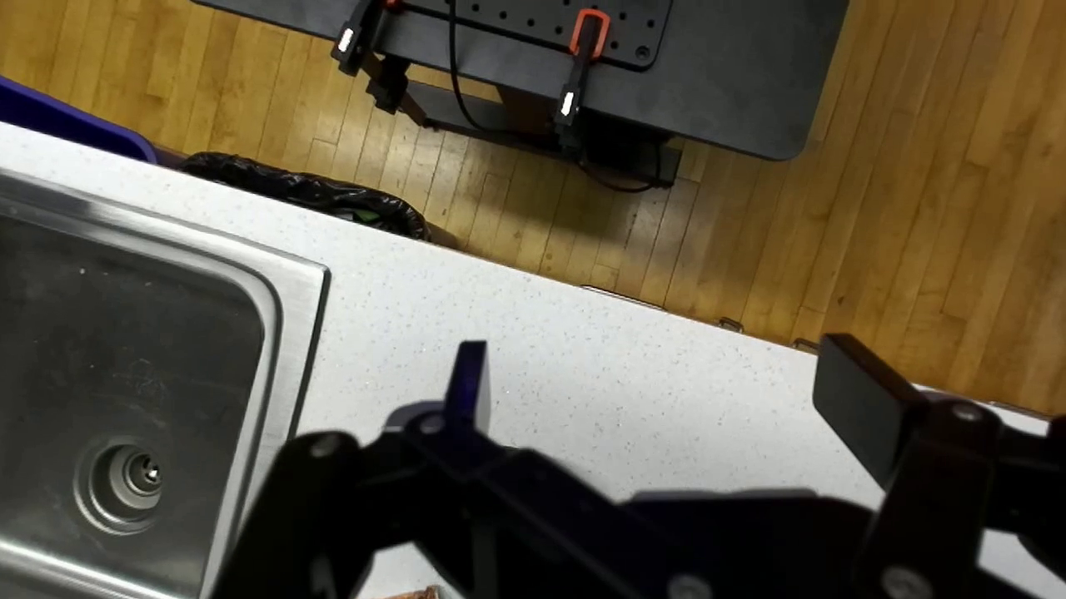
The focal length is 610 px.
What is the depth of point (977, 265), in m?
1.32
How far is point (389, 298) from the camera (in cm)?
53.0
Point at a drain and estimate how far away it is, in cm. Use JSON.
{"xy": [120, 472], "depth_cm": 72.1}
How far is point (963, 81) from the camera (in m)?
1.30
